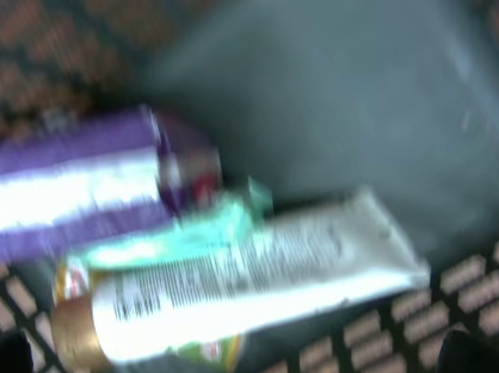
Prompt: Starting a slow downward pan at the top of the picture, which would a viewer see before the other: the barcode @ [134, 308] or the purple pack @ [99, 180]?
Response: the purple pack

Prompt: Imagine a barrier running down the left edge of the frame. Which would be nearer to it sideways, the teal packet @ [208, 230] or the purple pack @ [99, 180]?
Response: the purple pack

Prompt: A gripper sweeps horizontally across the image from the left edge to the right edge. Which does it pass first, the purple pack @ [99, 180] or the teal packet @ [208, 230]?
Response: the purple pack

